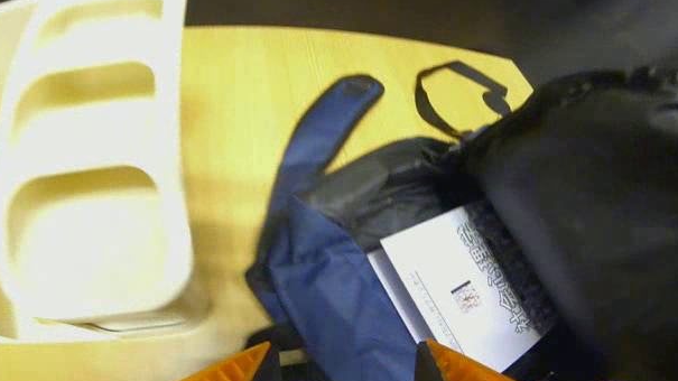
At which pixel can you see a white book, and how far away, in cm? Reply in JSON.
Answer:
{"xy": [467, 289], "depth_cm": 27.0}

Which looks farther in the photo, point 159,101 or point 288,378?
point 288,378

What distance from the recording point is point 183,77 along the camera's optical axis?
0.373 meters

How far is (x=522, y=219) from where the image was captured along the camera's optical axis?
0.242m

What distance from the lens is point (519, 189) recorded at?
237 millimetres

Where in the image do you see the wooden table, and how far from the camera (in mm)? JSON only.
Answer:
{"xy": [226, 89], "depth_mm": 379}

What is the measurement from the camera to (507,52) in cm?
57.4

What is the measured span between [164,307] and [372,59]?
17.75 inches

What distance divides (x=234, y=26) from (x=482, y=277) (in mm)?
464

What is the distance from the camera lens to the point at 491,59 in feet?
1.903

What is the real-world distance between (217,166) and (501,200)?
257mm

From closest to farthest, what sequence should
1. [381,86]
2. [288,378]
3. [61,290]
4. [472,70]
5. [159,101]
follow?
[61,290] → [159,101] → [288,378] → [381,86] → [472,70]

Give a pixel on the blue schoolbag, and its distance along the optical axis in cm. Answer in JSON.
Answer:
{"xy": [333, 306], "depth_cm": 25.3}

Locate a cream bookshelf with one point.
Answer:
(81,167)

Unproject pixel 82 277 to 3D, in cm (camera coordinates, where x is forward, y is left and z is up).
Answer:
(12.2, 11.4, -4.2)

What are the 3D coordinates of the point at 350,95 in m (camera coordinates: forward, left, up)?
(0.402, -0.012, 0.126)

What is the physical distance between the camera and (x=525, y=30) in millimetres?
499

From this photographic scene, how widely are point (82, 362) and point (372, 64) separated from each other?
20.26 inches

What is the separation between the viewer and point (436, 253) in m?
0.280

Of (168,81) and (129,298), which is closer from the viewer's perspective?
(129,298)

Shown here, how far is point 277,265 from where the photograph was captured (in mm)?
262
